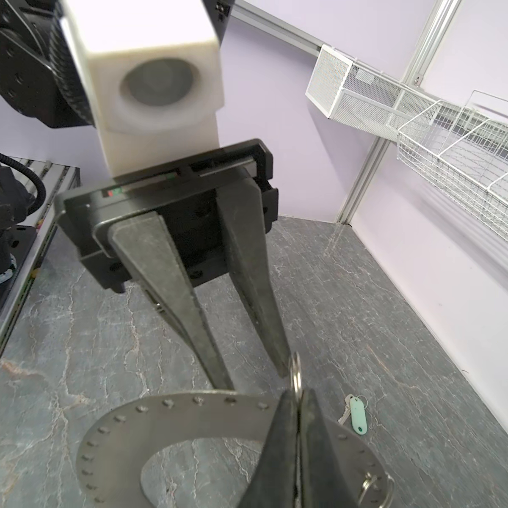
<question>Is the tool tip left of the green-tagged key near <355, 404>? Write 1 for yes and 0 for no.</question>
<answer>1</answer>
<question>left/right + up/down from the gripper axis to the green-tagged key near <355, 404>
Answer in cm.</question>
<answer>8.9 to the right / 29.8 down</answer>
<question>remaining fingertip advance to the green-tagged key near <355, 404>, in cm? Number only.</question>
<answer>22.0</answer>
